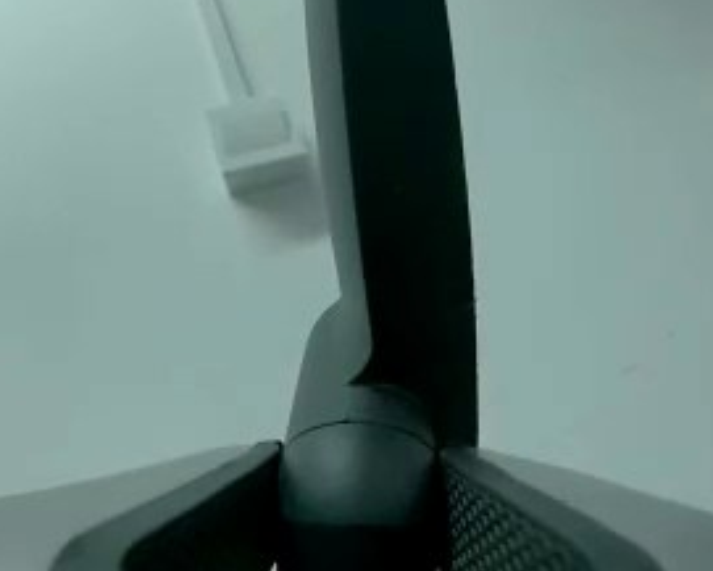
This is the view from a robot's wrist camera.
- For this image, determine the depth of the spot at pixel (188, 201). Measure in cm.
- It's about 38.4 centimetres away.
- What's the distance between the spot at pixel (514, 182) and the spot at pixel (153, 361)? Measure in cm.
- Around 44.7 centimetres.
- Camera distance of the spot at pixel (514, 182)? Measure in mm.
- 463 millimetres, roughly.
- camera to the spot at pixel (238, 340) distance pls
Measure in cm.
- It's about 36.4 centimetres away.
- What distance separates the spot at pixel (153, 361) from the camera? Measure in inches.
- The camera is 13.6 inches from the spot at pixel (153, 361).
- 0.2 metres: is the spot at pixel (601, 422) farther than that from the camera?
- Yes.
